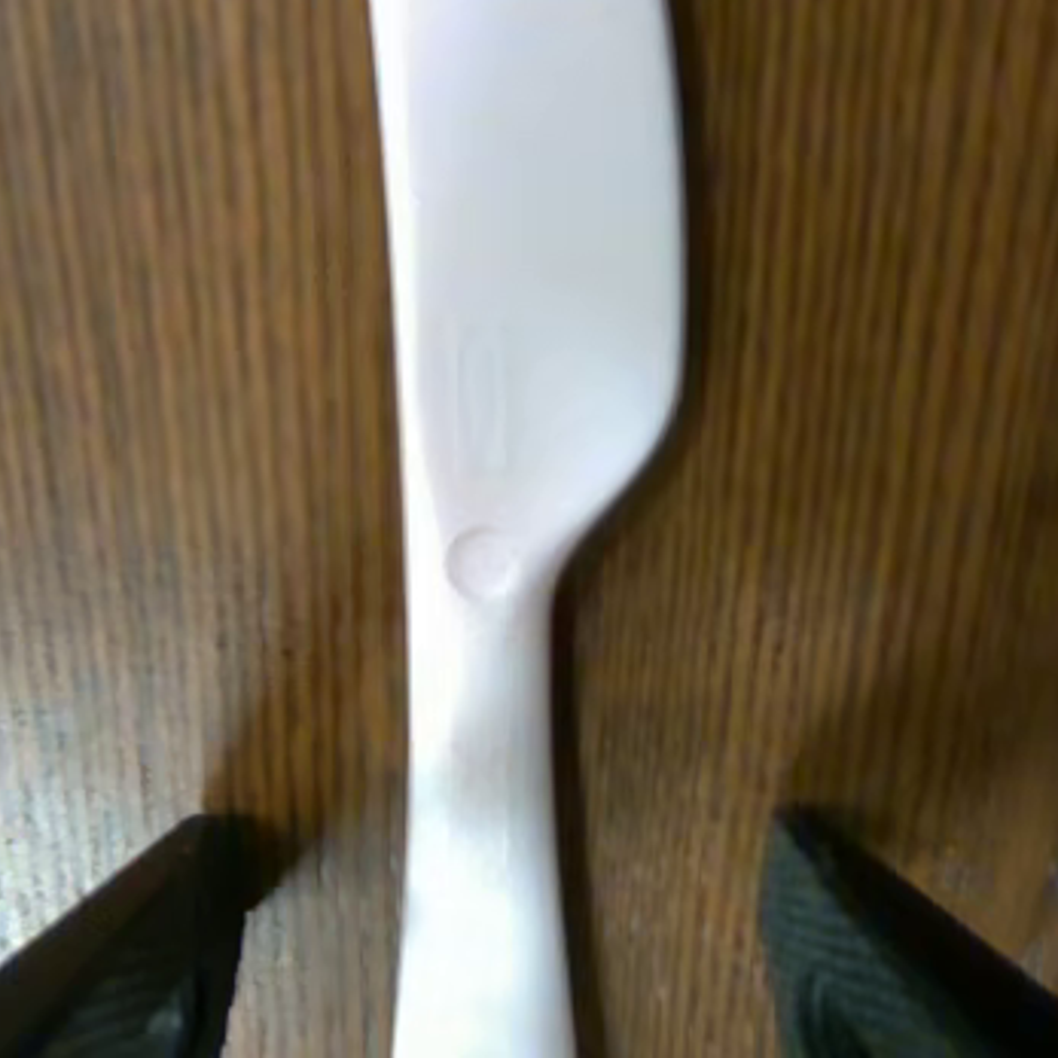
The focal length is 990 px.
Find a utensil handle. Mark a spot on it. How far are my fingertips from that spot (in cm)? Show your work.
Where the fingertips would meet: pixel (500, 862), depth ~ 9.5 cm
Utensil handle: pixel (483, 955), depth ~ 9.8 cm
Ahead = object depth - fingertip depth = 9.8 - 9.5 = 0.3 cm
Right of the fingertips ~ -0.2 cm
Down from the fingertips ~ 1.1 cm
Distance = sqrt(ahead**2 + right**2 + down**2) = sqrt(0.3**2 + (-0.2)**2 + 1.1**2) = 1.2 cm
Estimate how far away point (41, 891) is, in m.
0.098
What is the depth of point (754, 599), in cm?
9.0
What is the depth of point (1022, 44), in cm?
7.5
